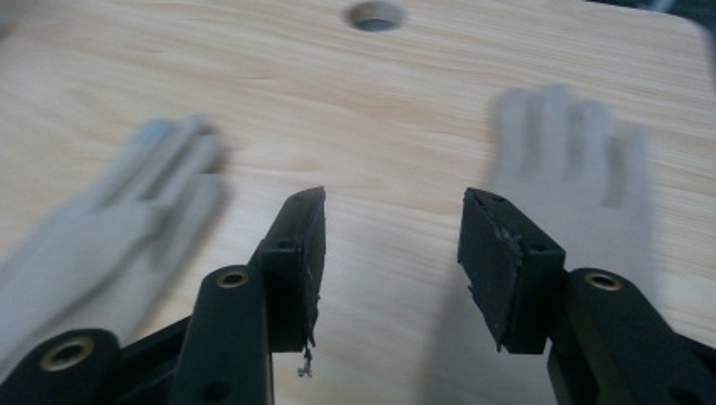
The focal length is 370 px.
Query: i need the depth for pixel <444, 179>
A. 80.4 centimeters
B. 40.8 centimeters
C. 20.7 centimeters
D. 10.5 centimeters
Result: C
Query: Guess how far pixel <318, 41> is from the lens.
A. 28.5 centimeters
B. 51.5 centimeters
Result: A
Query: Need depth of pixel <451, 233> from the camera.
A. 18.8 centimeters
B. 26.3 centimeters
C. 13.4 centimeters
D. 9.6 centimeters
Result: A
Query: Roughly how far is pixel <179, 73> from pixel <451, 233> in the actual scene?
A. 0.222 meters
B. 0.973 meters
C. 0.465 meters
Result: A
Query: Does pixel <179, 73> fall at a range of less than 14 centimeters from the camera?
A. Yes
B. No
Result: B
